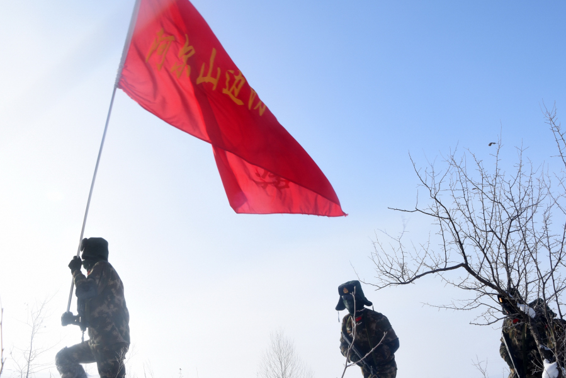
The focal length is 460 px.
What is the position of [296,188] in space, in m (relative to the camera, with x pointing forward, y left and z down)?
(5.34, -0.15, -0.01)

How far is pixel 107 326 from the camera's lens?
4.51m

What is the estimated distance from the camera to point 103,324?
4502 mm

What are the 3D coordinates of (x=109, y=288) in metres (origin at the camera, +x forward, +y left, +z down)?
(4.65, 1.74, 0.99)

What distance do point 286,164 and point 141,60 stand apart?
1895mm

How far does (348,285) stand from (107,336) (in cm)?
287

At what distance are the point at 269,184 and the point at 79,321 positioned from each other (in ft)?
7.85

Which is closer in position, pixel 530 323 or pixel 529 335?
pixel 530 323

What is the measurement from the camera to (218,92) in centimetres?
515

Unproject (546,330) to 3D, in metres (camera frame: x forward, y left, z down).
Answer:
(4.21, -2.47, 1.32)

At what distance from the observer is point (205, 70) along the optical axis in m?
5.19

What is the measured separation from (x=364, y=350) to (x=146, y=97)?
3.92m

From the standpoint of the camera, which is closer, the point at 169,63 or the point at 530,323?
the point at 530,323

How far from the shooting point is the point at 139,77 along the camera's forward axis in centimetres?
483

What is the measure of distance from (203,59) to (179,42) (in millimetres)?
321

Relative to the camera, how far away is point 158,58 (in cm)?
501

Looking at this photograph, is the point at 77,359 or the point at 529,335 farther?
the point at 529,335

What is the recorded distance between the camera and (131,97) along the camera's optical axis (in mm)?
4670

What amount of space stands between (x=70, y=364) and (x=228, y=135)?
2.83 meters

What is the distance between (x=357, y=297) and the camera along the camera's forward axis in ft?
19.0

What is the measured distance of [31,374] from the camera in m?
9.20
